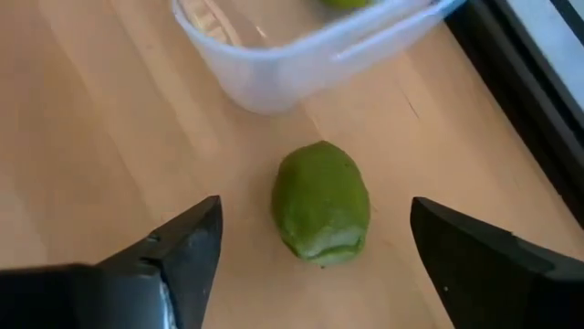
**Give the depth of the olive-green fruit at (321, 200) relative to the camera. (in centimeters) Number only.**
12.0

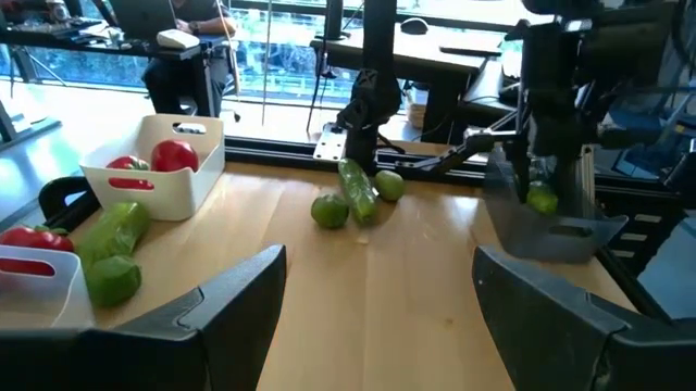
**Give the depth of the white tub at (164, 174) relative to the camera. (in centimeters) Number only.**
44.2

